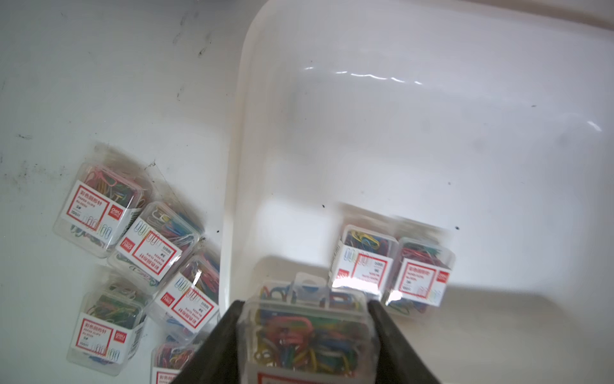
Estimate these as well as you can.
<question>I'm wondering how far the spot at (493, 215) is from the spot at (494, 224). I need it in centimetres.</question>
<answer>0.8 centimetres.</answer>
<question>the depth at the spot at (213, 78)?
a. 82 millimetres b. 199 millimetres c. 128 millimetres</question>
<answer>b</answer>
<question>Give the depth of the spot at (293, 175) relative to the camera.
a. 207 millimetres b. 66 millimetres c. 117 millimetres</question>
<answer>a</answer>
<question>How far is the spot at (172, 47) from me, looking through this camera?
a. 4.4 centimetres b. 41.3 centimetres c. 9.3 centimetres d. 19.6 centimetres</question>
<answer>d</answer>
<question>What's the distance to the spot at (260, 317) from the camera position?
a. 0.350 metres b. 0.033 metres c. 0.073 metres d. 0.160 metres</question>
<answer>c</answer>
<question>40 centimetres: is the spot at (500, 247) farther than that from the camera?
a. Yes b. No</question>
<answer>b</answer>
